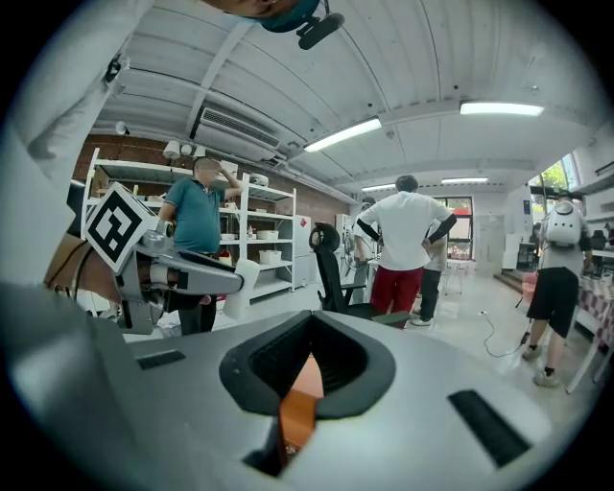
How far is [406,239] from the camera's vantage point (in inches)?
40.83

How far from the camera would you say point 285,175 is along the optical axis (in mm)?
3121

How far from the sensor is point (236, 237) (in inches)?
82.21

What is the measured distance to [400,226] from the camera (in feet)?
3.472

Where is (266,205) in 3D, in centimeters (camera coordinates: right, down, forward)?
(-93.6, -76.3, 298.6)

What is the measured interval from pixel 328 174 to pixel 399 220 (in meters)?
3.434

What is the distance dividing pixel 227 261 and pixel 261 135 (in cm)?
201.6

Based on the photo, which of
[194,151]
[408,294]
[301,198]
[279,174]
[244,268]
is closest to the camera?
[244,268]

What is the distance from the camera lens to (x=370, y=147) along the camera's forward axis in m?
2.511

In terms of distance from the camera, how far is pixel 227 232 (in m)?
2.349

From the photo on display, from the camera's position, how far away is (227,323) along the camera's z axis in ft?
5.098

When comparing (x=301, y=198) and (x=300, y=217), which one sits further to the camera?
(x=301, y=198)

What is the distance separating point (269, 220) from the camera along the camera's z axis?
2984 millimetres

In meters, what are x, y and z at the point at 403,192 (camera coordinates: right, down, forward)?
(0.803, -0.420, 1.081)

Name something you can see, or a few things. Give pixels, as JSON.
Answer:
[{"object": "box", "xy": [299, 408]}]

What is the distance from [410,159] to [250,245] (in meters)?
3.979

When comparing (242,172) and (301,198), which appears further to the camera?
(301,198)

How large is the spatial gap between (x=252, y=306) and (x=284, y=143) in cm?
303.8
